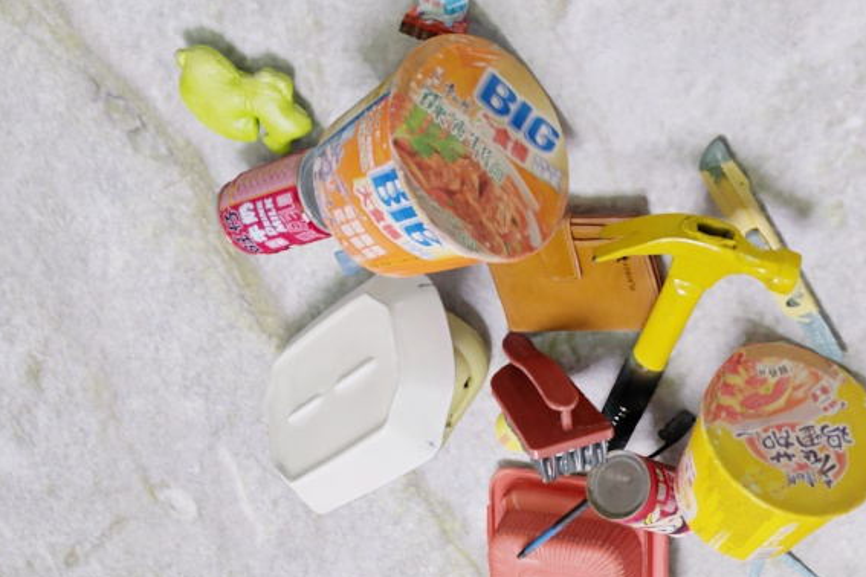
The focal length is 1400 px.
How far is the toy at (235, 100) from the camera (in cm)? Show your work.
Edges: (179, 78), (313, 125)
True size parallel to the image plane ≈ 10.3 cm
Apparent size = √((313 − 179)² + (125 − 78)²) = 142 px
Depth = focal length × true size / apparent size = 1400 × 10.3 / 142 = 101.5 cm
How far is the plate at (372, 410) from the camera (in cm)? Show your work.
Edges: (360, 284), (360, 497)
True size parallel to the image plane ≈ 16.7 cm
Apparent size = 497 − 284 = 213 px
Depth = focal length × true size / apparent size = 1400 × 16.7 / 213 = 109.8 cm
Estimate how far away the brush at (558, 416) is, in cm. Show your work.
Edges: (502, 341), (606, 456)
True size parallel to the image plane ≈ 11.6 cm
Apparent size = √((606 − 502)² + (456 − 341)²) = 155 px
Depth = focal length × true size / apparent size = 1400 × 11.6 / 155 = 104.8 cm
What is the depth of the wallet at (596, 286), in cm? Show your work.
Edges: (489, 271), (661, 271)
True size parallel to the image plane ≈ 12.4 cm
Apparent size = 661 − 489 = 172 px
Depth = focal length × true size / apparent size = 1400 × 12.4 / 172 = 100.9 cm
